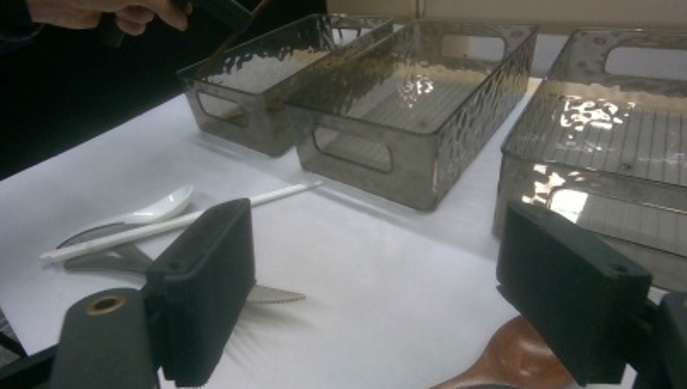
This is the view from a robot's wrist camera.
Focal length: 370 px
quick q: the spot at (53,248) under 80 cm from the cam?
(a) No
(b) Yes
b
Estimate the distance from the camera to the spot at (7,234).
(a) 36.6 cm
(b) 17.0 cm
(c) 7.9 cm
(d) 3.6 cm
a
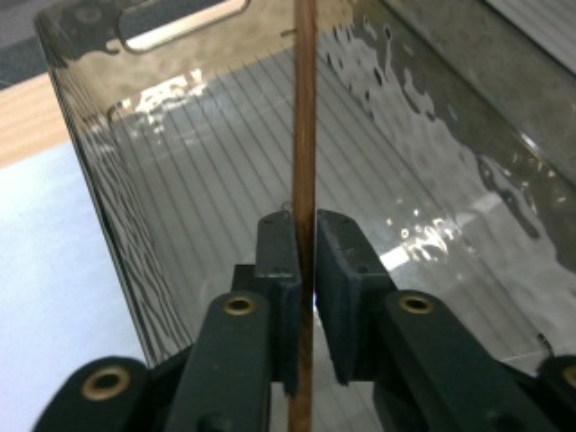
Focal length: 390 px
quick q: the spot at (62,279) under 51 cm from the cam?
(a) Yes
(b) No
a
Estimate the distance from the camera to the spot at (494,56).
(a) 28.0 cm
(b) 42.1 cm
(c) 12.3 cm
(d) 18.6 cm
d
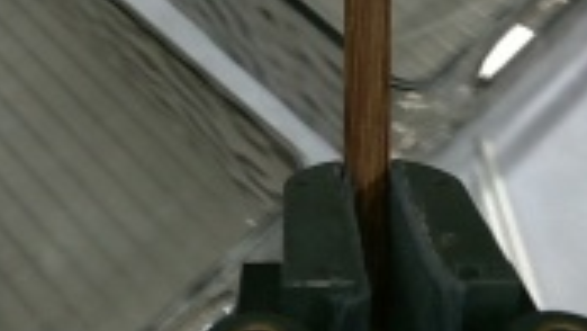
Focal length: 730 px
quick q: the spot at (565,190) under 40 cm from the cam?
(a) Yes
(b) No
a
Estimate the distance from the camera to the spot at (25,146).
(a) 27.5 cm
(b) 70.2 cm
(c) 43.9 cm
a
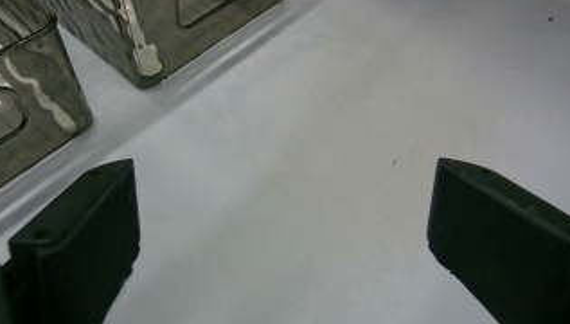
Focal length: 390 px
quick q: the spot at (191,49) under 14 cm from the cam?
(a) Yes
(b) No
b
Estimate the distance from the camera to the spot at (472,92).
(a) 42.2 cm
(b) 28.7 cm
b
